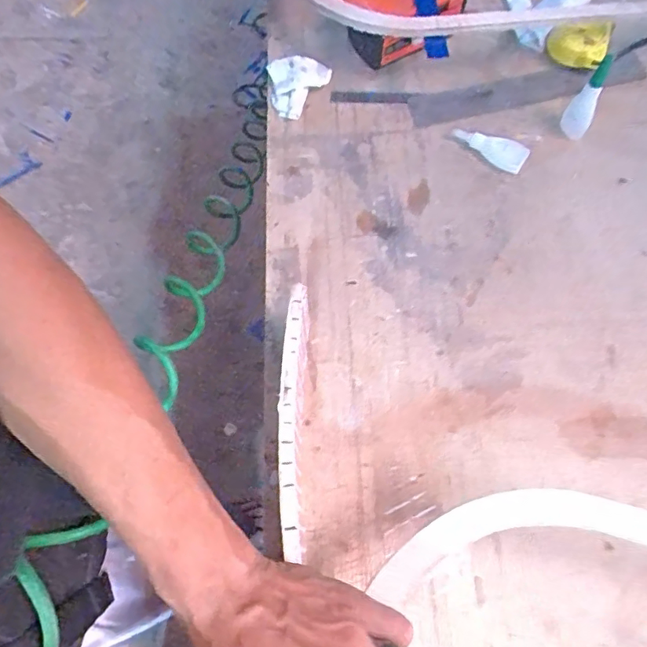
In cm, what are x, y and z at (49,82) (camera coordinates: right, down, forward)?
(-89.3, -78.5, 172.9)

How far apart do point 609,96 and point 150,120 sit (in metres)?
1.40

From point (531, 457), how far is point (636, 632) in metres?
0.14

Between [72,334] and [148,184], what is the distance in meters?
1.35

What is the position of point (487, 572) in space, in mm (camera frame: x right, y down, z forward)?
(133, 201, 428)

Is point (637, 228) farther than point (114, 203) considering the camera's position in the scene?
No

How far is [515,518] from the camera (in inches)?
14.10

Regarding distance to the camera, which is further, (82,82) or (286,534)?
(82,82)

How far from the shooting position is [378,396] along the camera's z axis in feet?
1.62

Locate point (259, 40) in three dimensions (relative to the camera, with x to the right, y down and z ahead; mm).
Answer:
(-206, -910, 1703)

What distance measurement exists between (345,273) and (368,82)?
0.910 ft

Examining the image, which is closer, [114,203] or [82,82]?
[114,203]

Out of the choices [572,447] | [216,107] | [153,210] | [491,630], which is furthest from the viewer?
[216,107]

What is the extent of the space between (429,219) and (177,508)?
0.38m

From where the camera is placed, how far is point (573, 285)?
52.2 centimetres

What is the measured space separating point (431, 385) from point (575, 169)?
0.29 meters

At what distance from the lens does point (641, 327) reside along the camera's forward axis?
1.643 feet

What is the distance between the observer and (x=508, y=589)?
424 mm

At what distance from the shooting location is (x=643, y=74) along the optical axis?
0.62 m

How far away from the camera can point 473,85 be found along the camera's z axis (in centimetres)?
62.7

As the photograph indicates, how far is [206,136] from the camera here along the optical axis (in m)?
1.59

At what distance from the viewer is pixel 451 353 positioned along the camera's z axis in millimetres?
504

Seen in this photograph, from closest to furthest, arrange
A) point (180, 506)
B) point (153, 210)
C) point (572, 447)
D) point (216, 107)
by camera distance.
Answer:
point (180, 506) < point (572, 447) < point (153, 210) < point (216, 107)
